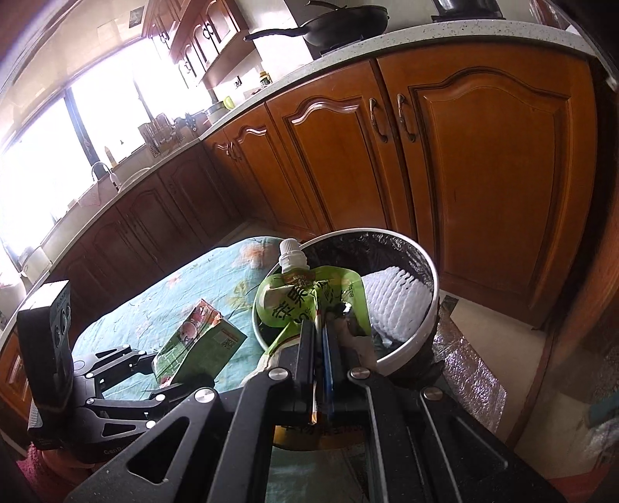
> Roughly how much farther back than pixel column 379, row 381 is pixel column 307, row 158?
Around 65.7 cm, I think.
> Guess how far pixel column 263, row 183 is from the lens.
It's about 106.4 cm away.
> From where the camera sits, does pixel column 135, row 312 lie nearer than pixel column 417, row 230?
Yep.
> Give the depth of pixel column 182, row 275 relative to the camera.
The camera is 46.2 cm from pixel column 182, row 275.
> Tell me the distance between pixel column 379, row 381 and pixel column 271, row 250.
Roughly 37.4 cm.
